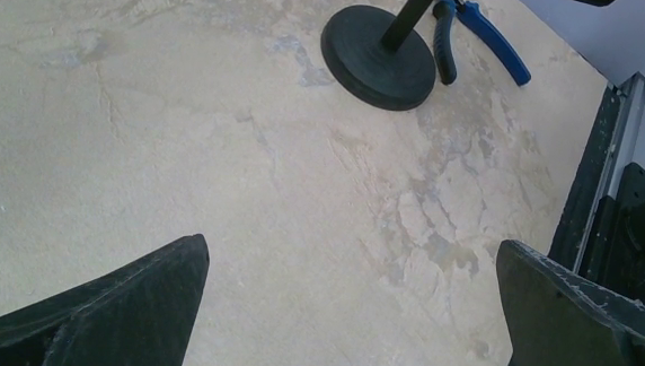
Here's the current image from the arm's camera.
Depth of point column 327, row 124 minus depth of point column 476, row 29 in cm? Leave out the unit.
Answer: -13.8
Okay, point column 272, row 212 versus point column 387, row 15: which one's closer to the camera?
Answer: point column 272, row 212
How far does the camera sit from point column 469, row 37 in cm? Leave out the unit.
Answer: 51.3
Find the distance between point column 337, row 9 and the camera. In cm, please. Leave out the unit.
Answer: 44.9
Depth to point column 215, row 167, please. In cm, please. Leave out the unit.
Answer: 32.5
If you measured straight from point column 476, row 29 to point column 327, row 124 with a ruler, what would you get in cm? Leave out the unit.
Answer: 24.8
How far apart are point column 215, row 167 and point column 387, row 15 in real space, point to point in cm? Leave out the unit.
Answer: 24.0
